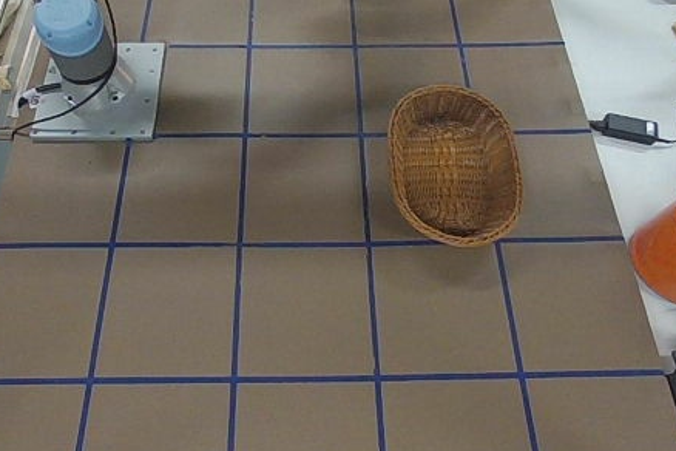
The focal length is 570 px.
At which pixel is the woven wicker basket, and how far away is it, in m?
(456, 161), 1.127 m
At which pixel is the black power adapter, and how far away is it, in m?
(641, 128), 1.246 m
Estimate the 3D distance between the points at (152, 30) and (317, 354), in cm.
81.6
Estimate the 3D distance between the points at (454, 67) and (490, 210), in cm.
35.9
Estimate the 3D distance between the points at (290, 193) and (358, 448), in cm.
46.0
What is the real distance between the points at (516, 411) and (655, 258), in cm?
39.1
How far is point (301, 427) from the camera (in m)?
0.91
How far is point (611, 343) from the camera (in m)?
0.97
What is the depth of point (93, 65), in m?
1.09
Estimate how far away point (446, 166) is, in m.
1.12
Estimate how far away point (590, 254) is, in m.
1.05
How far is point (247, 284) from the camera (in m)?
1.03
